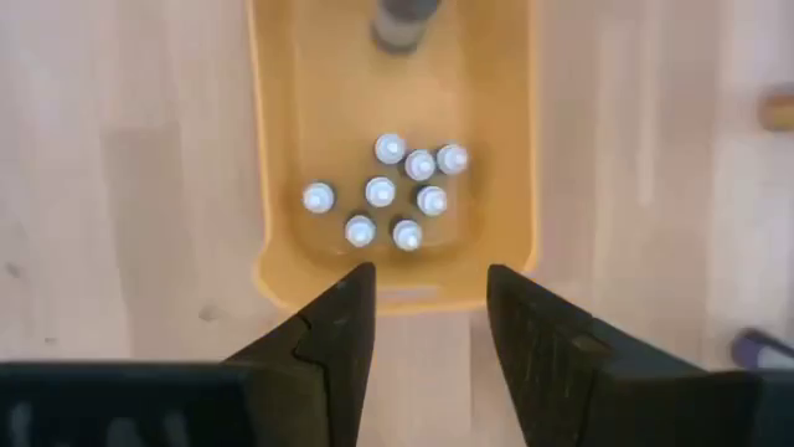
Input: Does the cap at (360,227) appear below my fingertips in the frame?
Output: no
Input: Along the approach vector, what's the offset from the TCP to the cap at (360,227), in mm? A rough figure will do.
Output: 139
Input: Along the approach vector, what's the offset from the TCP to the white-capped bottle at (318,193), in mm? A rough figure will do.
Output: 134
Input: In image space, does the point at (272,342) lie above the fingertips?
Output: no
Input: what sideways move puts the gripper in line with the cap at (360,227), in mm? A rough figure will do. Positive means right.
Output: -33
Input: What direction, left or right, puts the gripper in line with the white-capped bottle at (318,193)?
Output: left
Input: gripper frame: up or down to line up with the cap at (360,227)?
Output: down
